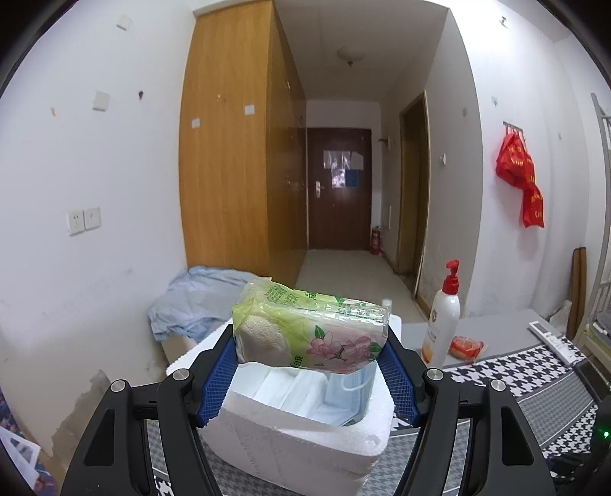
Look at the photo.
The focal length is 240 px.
<question>Could you estimate how far the spot at pixel (151, 263) is from the camera? Answer in cm. Roughly is fine. Answer in JSON.</question>
<answer>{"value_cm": 108}</answer>
<question>Could you estimate how far the spot at pixel (471, 293) is from the camera? Answer in cm. Roughly is fine. Answer in JSON.</question>
<answer>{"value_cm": 124}</answer>
<question>Could you estimate how far the spot at pixel (359, 181) is from the camera? Answer in cm. Roughly is fine. Answer in JSON.</question>
<answer>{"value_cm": 357}</answer>
<question>Could you estimate how far the spot at pixel (208, 327) is from the camera? Answer in cm. Roughly is fine. Answer in JSON.</question>
<answer>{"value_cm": 99}</answer>
<question>Could you estimate how far the spot at pixel (146, 240) is from the camera? Answer in cm. Roughly is fine. Answer in JSON.</question>
<answer>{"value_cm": 103}</answer>
